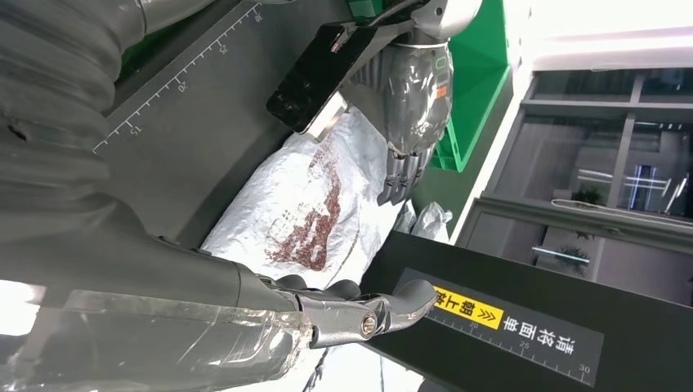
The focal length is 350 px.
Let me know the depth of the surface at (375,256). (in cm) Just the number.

44.7

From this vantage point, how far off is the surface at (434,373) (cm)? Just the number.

34.2

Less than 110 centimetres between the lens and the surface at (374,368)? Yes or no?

yes

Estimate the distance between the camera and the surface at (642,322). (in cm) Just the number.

30.2

